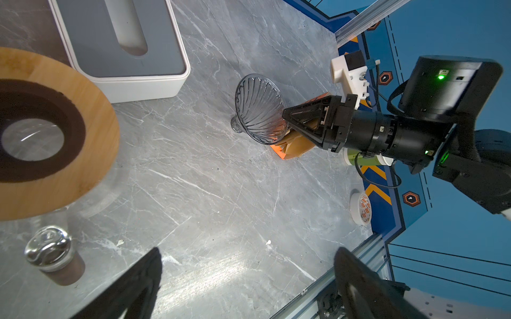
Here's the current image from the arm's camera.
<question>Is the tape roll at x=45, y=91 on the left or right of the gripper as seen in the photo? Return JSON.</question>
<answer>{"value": "left"}</answer>
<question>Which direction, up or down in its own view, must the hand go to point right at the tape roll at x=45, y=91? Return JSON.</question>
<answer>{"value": "up"}</answer>
